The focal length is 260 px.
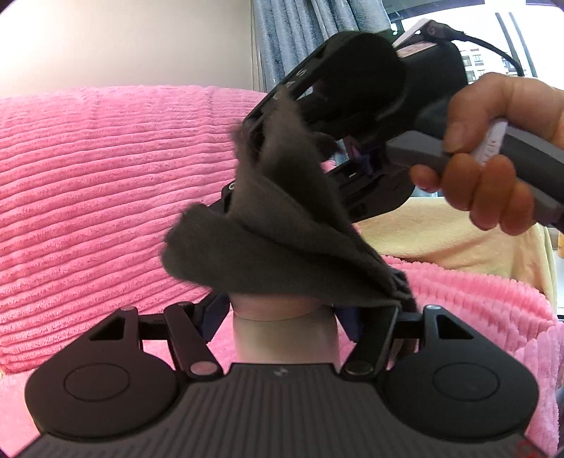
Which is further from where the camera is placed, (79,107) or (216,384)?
(79,107)

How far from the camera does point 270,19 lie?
739mm

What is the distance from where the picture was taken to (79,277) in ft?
1.069

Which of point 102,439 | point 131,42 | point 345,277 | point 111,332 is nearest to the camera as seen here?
point 102,439

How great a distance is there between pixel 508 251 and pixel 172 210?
2.023 ft

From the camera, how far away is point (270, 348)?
12.0cm

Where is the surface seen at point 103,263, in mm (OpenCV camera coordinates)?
(-275, 31, 350)

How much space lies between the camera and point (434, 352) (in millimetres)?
63

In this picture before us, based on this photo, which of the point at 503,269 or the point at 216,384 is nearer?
the point at 216,384

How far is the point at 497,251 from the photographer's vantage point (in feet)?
1.266

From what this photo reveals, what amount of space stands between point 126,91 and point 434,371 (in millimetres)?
539

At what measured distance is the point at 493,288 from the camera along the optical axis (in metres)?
0.312

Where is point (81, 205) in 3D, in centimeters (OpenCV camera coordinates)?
(-30.3, -5.7, 32.2)

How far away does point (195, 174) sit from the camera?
1.454 feet

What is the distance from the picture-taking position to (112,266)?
0.361 m

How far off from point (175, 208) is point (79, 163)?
0.609 feet

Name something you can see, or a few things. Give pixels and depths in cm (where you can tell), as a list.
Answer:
- grey cloth (282, 225)
- pale beige container (285, 334): 11.9 cm

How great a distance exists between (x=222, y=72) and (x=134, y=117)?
0.620 meters
